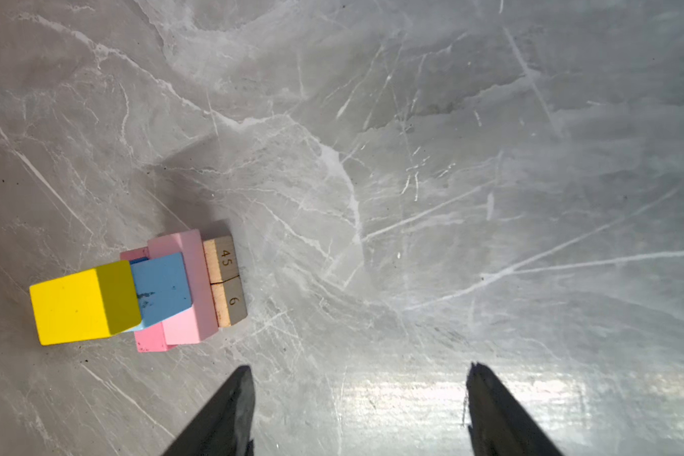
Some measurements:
| end effector lateral offset to the yellow brick | 135 millimeters left. |
| distance camera to the pink bars | 198 millimeters. |
| required lateral move for the pink bars | Left. |
| the tan planks ahead of fingertips along the approach axis | 99 millimeters. |
| lateral correction for the light-blue cube | Left. |
| sideways alignment to the tan planks | 78 millimeters left. |
